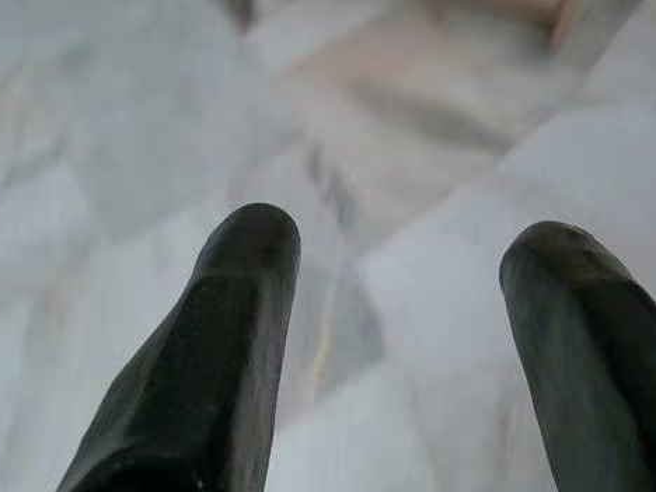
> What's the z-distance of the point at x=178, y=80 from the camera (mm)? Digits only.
889
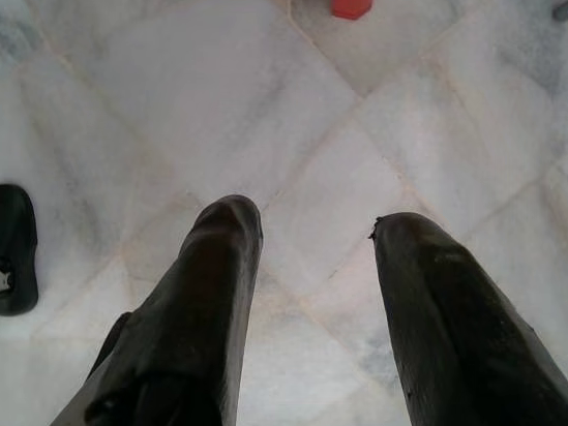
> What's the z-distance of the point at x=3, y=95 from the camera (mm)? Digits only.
619
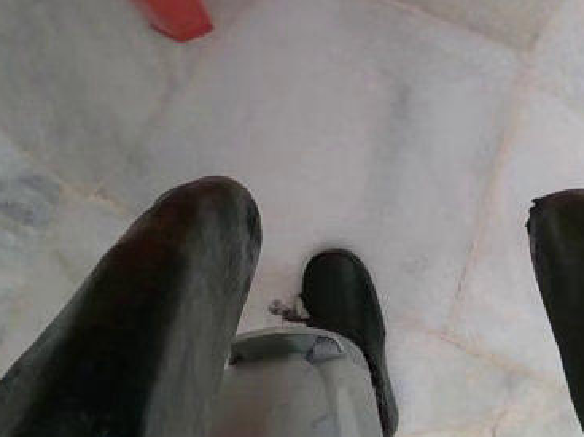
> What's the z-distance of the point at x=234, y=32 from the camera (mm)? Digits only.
647
